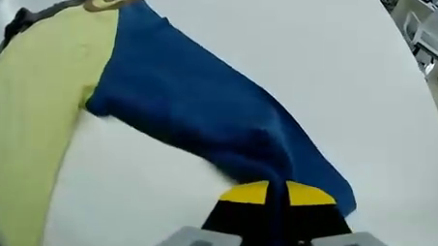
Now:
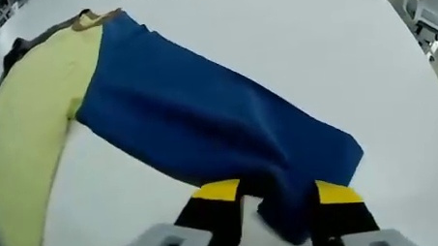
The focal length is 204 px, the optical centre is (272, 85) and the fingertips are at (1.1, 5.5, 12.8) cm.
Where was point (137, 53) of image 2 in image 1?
[159, 46]
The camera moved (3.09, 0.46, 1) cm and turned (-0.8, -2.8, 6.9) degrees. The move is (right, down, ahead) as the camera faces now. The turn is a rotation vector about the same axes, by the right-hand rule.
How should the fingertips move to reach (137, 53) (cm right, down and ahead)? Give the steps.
Same point in image 1: (159, 46)
Lens distortion: too large to triangulate
Estimated depth ~ 19.2 cm
Right of the camera ~ -15.2 cm
Down from the camera ~ -3.7 cm
From the fingertips = (right, down, depth) - fingertips = (-15.2, -3.7, 19.2) - (1.1, 5.5, 12.8) = (-16.3, -9.2, 6.4) cm
Between the fingers? no
